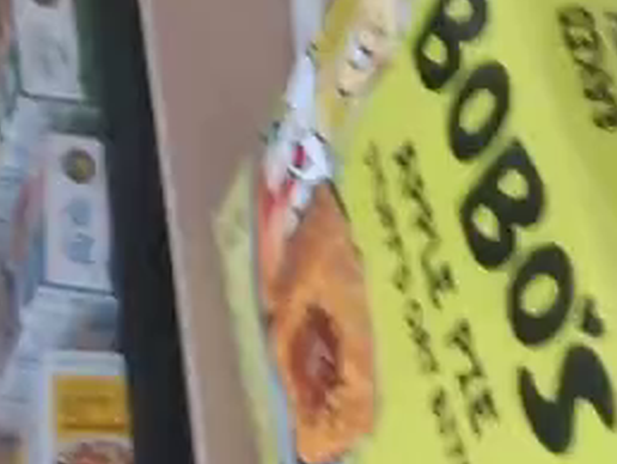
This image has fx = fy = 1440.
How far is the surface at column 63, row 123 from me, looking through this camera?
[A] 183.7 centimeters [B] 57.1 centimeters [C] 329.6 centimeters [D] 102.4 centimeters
[D] 102.4 centimeters

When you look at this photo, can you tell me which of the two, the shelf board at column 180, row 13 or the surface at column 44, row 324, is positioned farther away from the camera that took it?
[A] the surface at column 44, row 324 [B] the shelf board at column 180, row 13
[A] the surface at column 44, row 324

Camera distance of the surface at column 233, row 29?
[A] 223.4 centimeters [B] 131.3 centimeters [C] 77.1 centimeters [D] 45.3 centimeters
[D] 45.3 centimeters

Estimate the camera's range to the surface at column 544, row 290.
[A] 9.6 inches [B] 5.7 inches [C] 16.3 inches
[A] 9.6 inches

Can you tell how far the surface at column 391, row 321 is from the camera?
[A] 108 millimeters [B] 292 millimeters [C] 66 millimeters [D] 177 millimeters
[B] 292 millimeters

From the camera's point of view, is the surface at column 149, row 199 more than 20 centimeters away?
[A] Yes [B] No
[A] Yes

